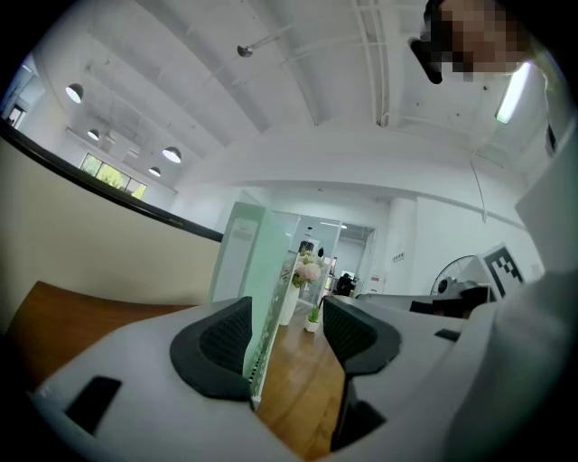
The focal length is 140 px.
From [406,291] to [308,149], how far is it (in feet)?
8.083

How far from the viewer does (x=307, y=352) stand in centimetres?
35.3

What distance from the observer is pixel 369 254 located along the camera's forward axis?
119.00 inches

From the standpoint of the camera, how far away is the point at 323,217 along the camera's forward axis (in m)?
3.624

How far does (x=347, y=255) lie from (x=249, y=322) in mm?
4675

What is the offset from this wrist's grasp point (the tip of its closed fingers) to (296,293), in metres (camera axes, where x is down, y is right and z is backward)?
(0.217, 0.022, -0.439)

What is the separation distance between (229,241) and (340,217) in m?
3.615

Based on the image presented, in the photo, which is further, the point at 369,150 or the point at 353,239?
the point at 353,239

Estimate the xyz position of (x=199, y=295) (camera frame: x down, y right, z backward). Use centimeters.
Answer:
(25.3, -35.1, -44.3)

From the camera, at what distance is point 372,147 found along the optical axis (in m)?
1.643

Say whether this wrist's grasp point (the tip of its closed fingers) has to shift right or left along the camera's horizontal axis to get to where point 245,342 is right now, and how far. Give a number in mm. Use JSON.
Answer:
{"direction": "left", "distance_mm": 44}

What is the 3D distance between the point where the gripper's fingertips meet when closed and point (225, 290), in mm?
73

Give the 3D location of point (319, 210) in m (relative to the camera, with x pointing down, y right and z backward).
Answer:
(-0.555, 0.825, -3.719)

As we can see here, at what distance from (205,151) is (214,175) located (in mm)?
1325

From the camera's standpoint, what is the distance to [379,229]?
2975 millimetres

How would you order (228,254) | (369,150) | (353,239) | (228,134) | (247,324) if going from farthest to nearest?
(353,239)
(228,134)
(369,150)
(228,254)
(247,324)

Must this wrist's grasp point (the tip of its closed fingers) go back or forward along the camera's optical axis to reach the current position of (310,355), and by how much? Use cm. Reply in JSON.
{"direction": "forward", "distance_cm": 22.5}

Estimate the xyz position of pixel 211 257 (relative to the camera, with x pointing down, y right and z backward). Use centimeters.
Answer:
(10.8, -31.0, -49.5)

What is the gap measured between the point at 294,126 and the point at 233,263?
10.784 ft

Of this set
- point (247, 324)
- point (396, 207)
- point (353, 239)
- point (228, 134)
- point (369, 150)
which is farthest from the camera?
point (353, 239)

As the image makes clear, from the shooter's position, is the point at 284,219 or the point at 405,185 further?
the point at 284,219

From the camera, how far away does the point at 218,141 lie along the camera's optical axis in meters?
3.189

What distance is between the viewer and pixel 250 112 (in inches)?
94.07

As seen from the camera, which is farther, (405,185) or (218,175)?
(218,175)

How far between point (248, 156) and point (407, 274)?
11.516 ft

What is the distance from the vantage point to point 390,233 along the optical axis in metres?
2.511

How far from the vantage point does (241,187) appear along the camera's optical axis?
10.493 feet
